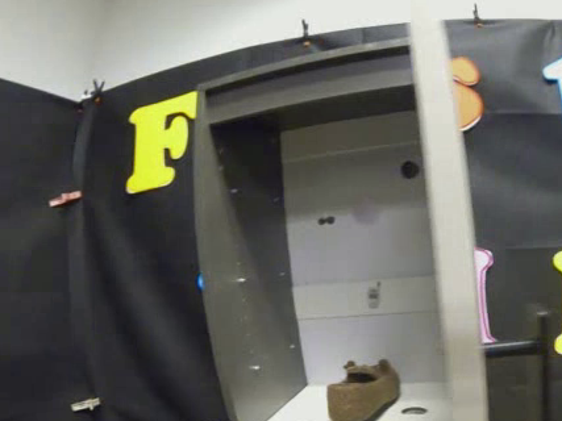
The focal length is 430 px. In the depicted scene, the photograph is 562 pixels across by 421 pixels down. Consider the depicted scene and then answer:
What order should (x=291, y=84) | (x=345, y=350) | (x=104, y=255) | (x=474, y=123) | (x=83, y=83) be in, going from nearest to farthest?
(x=291, y=84) → (x=345, y=350) → (x=474, y=123) → (x=104, y=255) → (x=83, y=83)

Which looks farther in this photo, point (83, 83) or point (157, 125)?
point (83, 83)

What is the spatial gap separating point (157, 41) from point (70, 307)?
1.034 m

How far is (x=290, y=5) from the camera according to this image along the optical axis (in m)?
1.257

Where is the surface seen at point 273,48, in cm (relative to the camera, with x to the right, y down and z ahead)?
(-5.7, -54.5, 119.8)

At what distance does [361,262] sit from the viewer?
0.842 m

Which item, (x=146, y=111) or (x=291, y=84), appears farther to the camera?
(x=146, y=111)

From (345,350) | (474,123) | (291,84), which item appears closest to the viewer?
(291,84)

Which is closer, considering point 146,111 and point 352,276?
point 352,276

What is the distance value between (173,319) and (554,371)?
41.66 inches

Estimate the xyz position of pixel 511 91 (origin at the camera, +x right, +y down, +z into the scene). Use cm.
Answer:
(59.0, -39.9, 101.9)

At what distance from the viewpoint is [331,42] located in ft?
3.808

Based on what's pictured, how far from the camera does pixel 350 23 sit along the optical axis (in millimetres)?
1181

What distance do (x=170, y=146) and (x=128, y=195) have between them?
0.207 m

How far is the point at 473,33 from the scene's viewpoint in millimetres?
1072

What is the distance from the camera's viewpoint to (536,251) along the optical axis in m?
0.951

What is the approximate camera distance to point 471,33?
1.073 m

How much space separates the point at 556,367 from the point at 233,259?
34.80 inches

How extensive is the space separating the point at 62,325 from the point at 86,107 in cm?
82.8

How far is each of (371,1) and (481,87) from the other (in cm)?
46.5

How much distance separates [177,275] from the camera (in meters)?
1.163

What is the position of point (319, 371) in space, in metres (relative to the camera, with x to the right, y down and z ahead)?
(0.067, 0.388, 0.856)

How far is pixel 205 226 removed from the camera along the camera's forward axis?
0.649 metres
